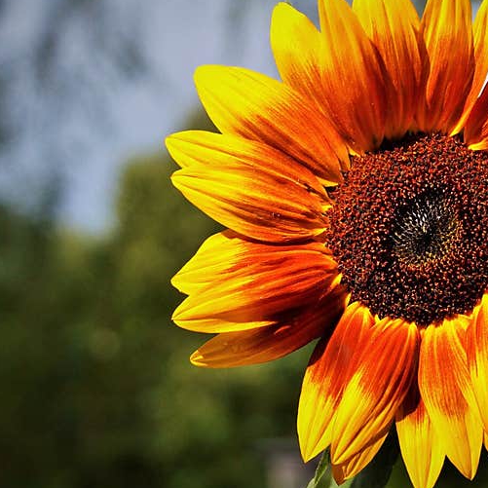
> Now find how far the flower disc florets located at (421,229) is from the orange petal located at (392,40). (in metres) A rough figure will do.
roughly 0.05 meters
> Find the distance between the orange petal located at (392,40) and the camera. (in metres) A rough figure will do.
Around 0.36 meters.
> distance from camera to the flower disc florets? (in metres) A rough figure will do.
0.38 meters.
